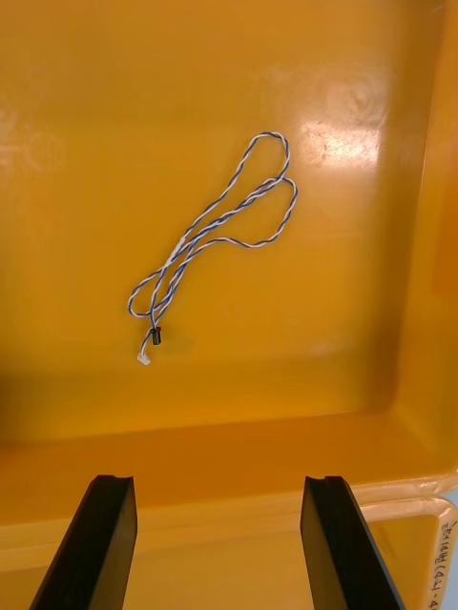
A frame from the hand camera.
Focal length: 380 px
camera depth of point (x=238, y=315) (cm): 24.9
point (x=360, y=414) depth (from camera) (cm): 28.5
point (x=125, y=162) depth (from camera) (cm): 21.3
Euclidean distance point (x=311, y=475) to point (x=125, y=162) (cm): 21.6
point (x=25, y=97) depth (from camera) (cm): 19.8
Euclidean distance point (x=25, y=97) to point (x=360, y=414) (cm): 29.8
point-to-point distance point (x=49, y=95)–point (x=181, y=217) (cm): 9.5
